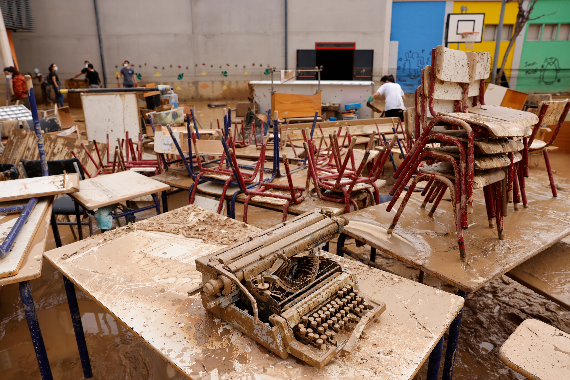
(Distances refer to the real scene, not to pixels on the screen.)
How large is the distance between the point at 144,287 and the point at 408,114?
1.91 meters

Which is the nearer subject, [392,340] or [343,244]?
[392,340]

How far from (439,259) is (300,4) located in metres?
14.3

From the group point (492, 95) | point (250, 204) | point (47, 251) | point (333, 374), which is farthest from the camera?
point (492, 95)

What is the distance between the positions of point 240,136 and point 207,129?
7.47 feet

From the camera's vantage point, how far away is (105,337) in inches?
107

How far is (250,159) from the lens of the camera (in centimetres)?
520

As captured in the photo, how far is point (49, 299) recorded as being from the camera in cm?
313

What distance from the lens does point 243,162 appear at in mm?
4699

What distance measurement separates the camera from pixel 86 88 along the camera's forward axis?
10.3 metres

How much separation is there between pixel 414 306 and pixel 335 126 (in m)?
5.72

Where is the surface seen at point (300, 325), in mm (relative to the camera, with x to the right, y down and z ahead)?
(57, 501, 1273)

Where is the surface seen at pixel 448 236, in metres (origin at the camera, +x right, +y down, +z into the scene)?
(1.10, 0.31, 2.31)

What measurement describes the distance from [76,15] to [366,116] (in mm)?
12739

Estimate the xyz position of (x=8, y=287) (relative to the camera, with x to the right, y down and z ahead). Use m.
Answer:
(-2.67, 0.94, 3.32)

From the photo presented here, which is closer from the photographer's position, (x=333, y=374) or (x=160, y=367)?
(x=333, y=374)

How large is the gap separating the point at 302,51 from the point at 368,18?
2918mm

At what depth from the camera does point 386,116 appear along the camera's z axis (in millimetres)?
7617

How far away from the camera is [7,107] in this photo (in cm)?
655

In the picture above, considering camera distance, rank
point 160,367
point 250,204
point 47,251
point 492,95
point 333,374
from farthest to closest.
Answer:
1. point 492,95
2. point 250,204
3. point 160,367
4. point 47,251
5. point 333,374

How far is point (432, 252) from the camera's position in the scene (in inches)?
82.6

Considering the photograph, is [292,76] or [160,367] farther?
[292,76]

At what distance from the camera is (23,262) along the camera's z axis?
1.78 meters
